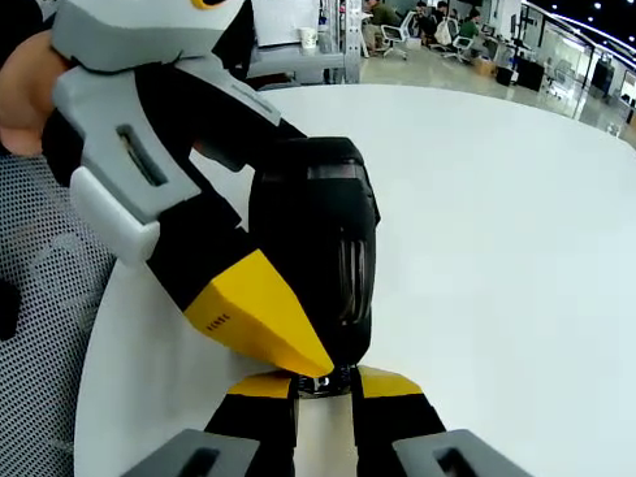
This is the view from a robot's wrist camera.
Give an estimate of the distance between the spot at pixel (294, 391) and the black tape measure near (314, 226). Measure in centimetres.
I'd say 6.1 cm.
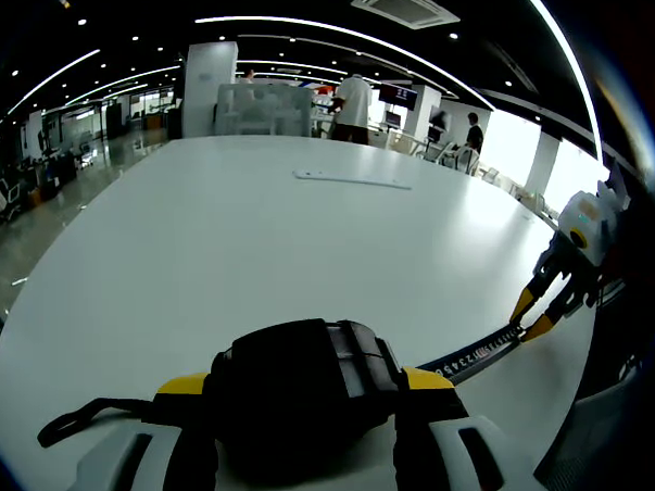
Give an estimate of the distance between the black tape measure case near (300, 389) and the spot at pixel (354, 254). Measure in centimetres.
I'd say 20.2 cm.
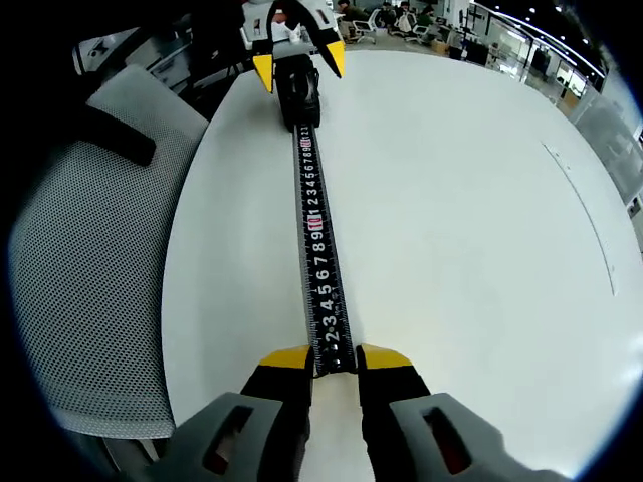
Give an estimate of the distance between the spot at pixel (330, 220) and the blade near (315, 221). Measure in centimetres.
I'd say 1.0 cm.
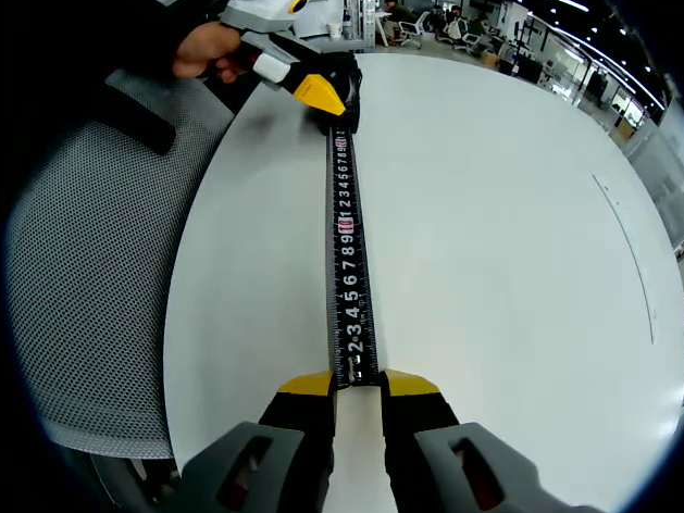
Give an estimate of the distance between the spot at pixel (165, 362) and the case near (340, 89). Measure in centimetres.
I'd say 29.2 cm.
